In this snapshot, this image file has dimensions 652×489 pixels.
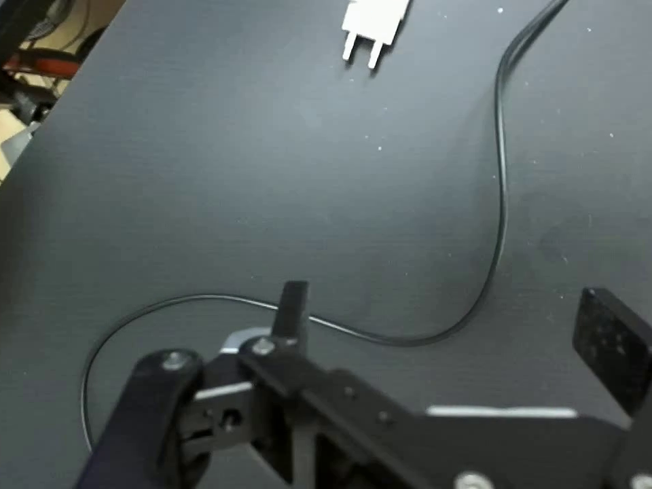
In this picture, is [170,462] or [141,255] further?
[141,255]

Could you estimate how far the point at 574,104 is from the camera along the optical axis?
336 millimetres

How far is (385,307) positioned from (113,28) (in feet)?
0.979

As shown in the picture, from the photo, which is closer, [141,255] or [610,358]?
[610,358]

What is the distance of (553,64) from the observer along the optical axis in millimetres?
334

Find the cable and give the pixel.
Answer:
(502, 170)

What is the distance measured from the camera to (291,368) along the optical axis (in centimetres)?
10.7

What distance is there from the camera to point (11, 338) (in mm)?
466

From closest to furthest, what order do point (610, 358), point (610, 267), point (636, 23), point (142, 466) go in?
point (142, 466) → point (610, 358) → point (636, 23) → point (610, 267)

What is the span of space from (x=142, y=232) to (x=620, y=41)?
1.248 feet

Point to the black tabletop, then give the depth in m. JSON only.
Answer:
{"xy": [308, 125], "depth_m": 0.373}

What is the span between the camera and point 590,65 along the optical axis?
0.330 m

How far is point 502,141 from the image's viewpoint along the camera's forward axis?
0.349m

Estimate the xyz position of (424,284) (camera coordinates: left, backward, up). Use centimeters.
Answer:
(-7.6, -38.3, -3.1)

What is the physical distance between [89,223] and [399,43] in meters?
0.288

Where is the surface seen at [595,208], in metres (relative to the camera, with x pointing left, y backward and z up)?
(-0.193, -0.348, 0.026)

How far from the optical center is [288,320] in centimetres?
13.0

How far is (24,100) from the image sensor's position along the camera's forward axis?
458mm

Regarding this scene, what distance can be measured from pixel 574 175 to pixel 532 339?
0.127 metres
